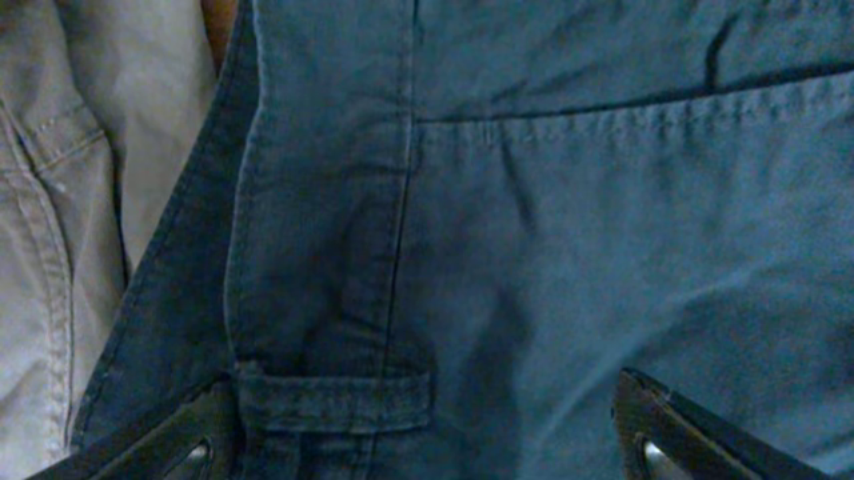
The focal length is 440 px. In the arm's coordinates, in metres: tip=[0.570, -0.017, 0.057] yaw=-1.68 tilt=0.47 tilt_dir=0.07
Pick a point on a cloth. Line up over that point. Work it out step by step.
Cloth: pixel (511, 200)
Going straight down, the gripper lands at: (437, 351)
Error right in the picture ≈ 0.023 m
Error up in the picture ≈ 0.047 m
Picture right, in the arm's axes = (cos(yaw), sin(yaw)) = (cos(-1.68), sin(-1.68)) = (-0.109, -0.994)
Picture up, in the arm's axes = (-sin(yaw), cos(yaw)) = (0.994, -0.109)
Move = error right × picture right + error up × picture up = 0.023 × (-0.109, -0.994) + 0.047 × (0.994, -0.109) = (0.044, -0.028) m
Target = tip + move = (0.570, -0.017) + (0.044, -0.028) = (0.614, -0.045) m
Distance to move = √(0.044² + (-0.028)²) = 0.052 m
Lined up before the move (within 0.02 m)? 0.052 ≥ 0.02, so no
